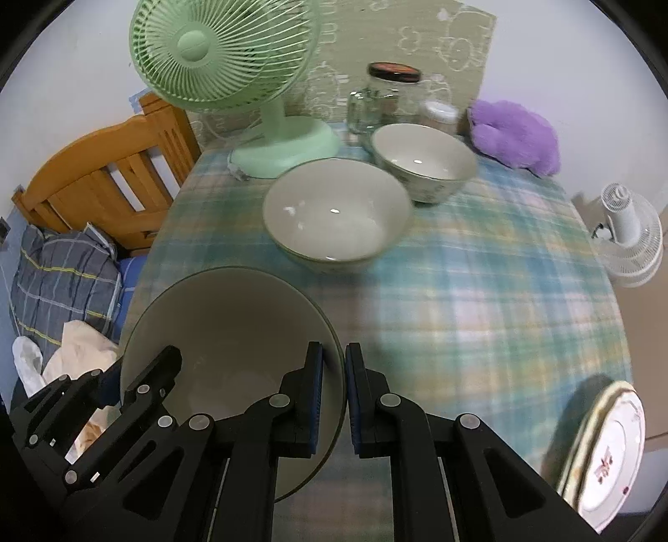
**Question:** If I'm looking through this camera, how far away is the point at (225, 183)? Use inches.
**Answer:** 12.8 in

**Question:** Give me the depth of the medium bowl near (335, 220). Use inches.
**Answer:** 10.0 in

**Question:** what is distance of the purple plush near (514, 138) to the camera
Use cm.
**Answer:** 30.9 cm

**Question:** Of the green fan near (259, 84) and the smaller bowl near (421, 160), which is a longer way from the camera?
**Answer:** the smaller bowl

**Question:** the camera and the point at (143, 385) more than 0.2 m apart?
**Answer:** no

